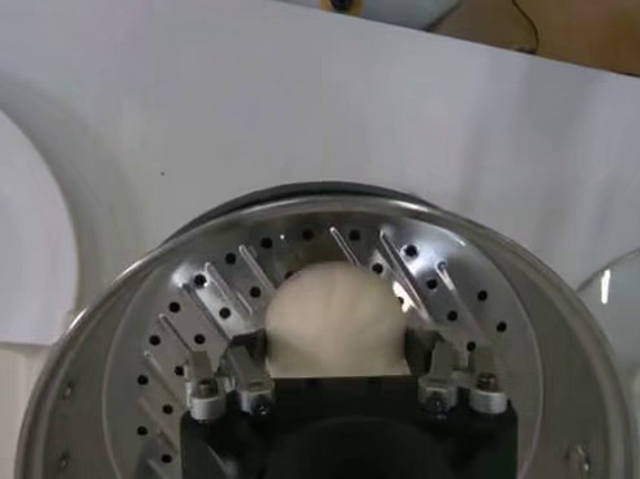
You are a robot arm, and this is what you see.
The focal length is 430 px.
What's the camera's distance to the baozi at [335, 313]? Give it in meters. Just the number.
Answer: 0.226
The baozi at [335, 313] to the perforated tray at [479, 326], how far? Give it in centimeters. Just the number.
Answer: 10.5
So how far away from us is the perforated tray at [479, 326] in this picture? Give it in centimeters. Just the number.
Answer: 27.2
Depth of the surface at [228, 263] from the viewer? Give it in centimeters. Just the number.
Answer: 25.2
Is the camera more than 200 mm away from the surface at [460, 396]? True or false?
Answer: False.
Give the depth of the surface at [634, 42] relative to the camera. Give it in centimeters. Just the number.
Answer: 98.4
